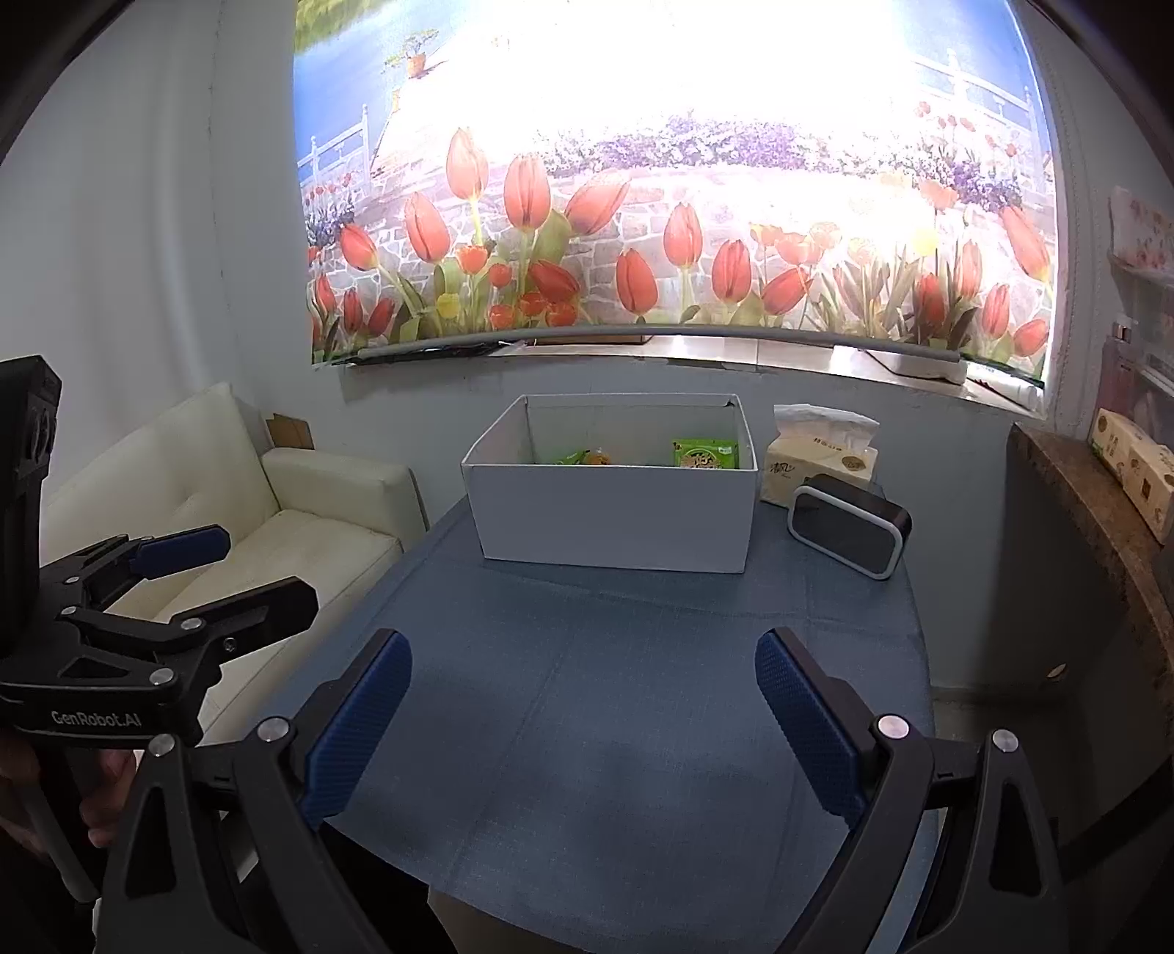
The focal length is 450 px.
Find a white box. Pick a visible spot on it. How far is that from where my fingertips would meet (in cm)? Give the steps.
Where the fingertips would meet: at (582, 630), depth ≈ 12.9 cm
White box: at (637, 511), depth ≈ 42.2 cm
Ahead = object depth − fingertip depth = 42.2 − 12.9 = 29.3 cm
Right of the fingertips ≈ 5.5 cm
Down from the fingertips ≈ -3.1 cm
Straight-line distance = √(ahead² + right² + down²) = √(29.3² + 5.5² + (-3.1)²) = 30.0 cm
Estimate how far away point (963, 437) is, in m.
0.520
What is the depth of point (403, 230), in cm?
65.4
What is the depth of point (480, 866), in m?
0.222
